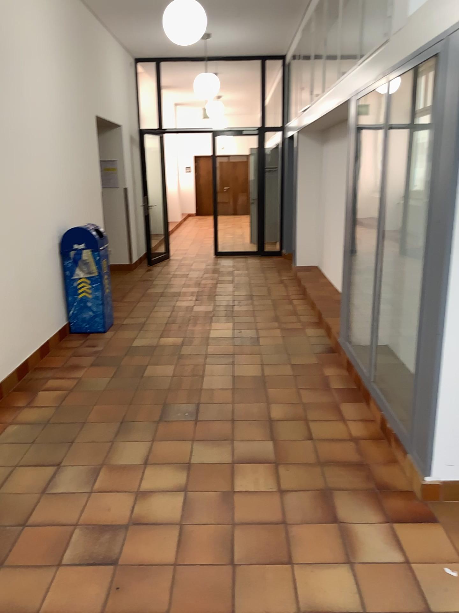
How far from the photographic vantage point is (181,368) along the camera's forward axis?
13.7ft

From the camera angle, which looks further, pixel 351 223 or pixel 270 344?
pixel 270 344

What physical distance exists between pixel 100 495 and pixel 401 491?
5.06 ft

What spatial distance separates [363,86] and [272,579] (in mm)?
3391

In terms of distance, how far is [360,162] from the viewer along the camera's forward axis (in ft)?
13.1

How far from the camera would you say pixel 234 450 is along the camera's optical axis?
3004 millimetres

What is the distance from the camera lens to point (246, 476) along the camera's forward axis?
275 cm

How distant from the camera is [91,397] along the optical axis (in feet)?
12.1

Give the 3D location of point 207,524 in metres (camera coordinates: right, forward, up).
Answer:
(-0.10, 2.37, -1.05)

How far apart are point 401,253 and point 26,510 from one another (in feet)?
9.71

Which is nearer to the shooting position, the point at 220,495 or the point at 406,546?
the point at 406,546

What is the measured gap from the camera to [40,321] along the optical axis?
4.42 metres

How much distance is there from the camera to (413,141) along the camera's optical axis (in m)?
3.54

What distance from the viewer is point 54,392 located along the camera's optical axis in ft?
12.4

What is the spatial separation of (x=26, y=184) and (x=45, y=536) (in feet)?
9.36

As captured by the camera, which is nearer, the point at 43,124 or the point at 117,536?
the point at 117,536

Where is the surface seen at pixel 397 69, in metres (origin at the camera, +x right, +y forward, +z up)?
(1.01, 3.05, 1.38)

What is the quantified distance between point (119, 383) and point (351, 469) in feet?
6.28

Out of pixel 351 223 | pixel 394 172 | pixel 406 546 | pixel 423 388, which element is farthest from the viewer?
pixel 351 223

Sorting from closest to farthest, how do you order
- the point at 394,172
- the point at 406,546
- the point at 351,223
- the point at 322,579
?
1. the point at 322,579
2. the point at 406,546
3. the point at 394,172
4. the point at 351,223

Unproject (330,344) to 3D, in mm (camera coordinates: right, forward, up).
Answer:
(944, 4730, -419)

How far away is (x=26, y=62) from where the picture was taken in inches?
162

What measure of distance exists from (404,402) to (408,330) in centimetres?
64
